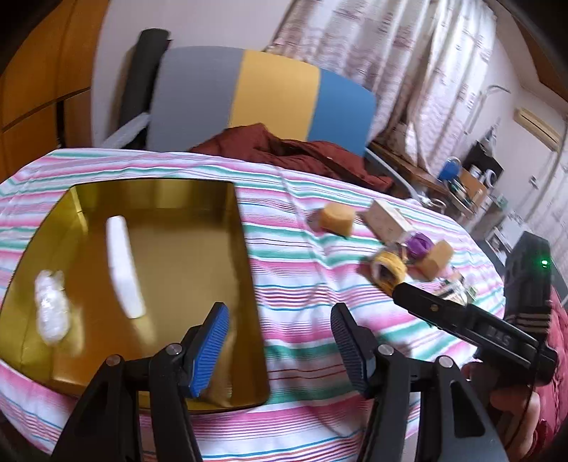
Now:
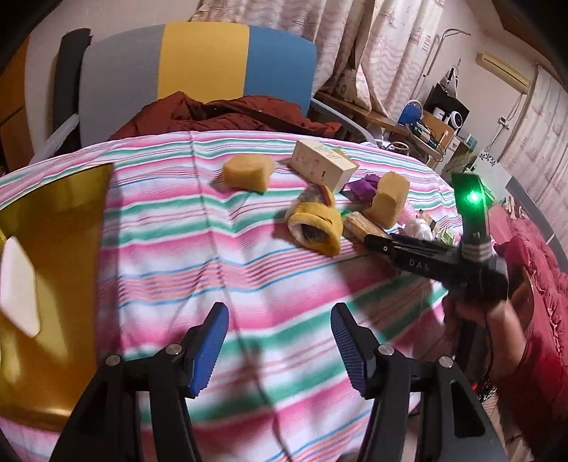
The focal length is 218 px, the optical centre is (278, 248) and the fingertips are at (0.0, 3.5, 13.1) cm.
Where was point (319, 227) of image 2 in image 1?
[393, 272]
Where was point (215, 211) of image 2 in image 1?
[314, 246]
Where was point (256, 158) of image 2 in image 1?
[345, 209]
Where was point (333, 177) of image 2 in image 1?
[396, 234]
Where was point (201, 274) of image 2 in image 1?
[313, 293]
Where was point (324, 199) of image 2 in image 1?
[399, 254]
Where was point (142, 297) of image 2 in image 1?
[264, 302]
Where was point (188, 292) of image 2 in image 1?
[303, 305]
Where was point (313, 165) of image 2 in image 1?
[383, 222]
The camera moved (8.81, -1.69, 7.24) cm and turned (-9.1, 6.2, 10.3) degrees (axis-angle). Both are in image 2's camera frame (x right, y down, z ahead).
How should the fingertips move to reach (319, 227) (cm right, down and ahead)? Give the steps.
Match in image 1: (393, 272)
Lens distortion: too large to triangulate
Depth ≈ 21.8 cm
Right of the camera = (x − centre x) × depth ÷ focal length = (319 − 278) × 21.8 ÷ 218 = 4.1 cm
Down from the camera = (y − centre y) × depth ÷ focal length = (227 − 248) × 21.8 ÷ 218 = -2.1 cm
From the fingertips = (right, down, depth) − fingertips = (4.1, -2.1, 21.8) − (0.0, 3.5, 13.1) = (4.1, -5.6, 8.7) cm
Is that point where the fingertips would close? no
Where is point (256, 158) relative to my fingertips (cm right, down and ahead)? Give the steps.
Match in image 1: (345, 209)
Lens distortion: too large to triangulate
Depth ≈ 28.0 cm
Right of the camera ≈ -3.1 cm
Down from the camera ≈ -12.3 cm
From the fingertips = (right, down, depth) − fingertips = (-3.1, -12.3, 28.0) − (0.0, 3.5, 13.1) = (-3.1, -15.8, 14.9) cm
Is that point where the fingertips would close? no
